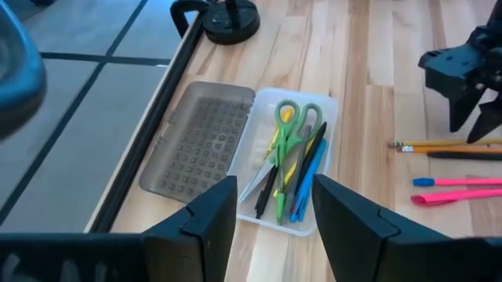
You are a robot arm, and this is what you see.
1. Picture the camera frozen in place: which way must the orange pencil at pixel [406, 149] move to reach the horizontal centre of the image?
Left.
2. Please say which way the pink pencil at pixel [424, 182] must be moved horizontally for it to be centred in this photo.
Left.
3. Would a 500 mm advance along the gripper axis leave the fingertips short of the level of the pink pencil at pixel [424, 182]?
Nope.
